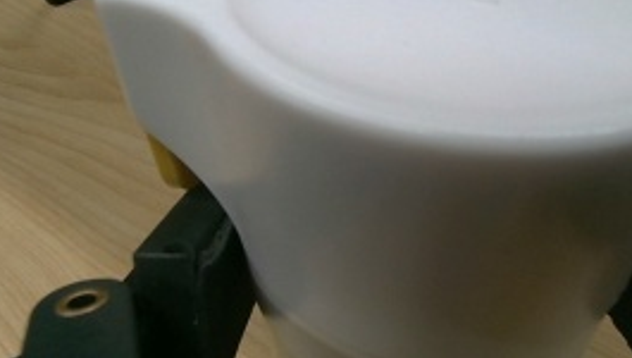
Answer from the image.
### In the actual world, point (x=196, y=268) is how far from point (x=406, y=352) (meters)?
0.029 m.

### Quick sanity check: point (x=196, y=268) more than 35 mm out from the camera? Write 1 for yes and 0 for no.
1

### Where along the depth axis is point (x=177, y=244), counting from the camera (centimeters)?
7.3 cm.

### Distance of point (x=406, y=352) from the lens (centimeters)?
6.8 cm.

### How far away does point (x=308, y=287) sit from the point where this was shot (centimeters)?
6.9 cm.

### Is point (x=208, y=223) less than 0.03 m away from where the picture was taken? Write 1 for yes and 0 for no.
0

